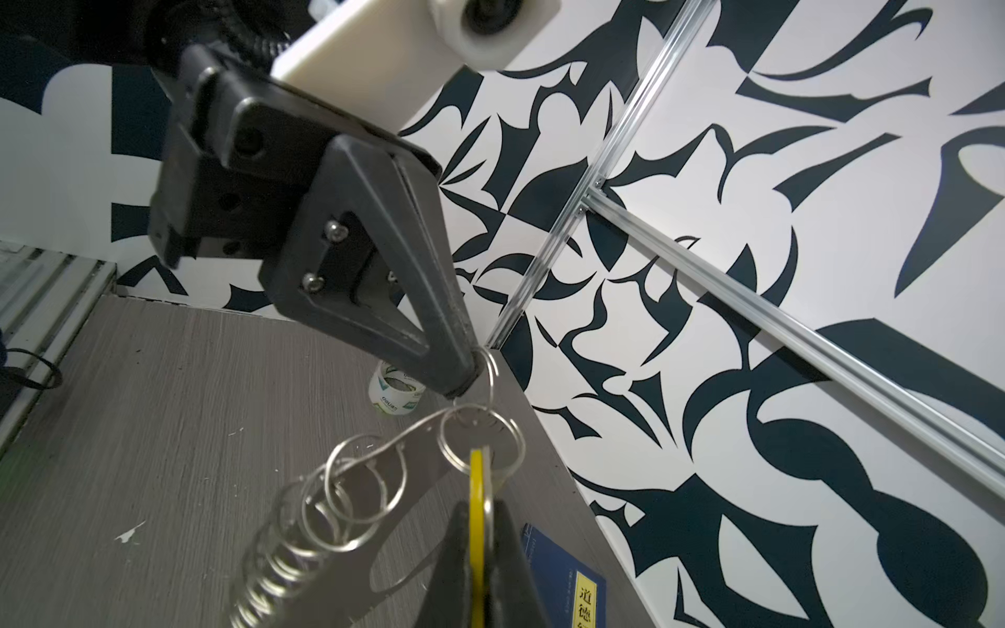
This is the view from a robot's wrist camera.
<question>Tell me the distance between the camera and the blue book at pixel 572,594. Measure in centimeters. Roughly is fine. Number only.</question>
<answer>46</answer>
